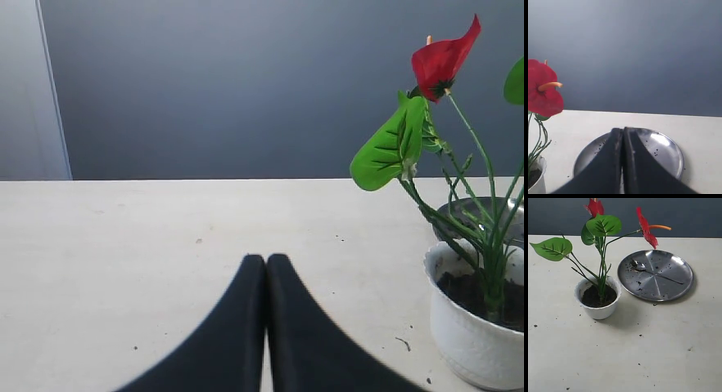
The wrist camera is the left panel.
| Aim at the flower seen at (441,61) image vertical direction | up |
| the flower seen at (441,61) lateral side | right |
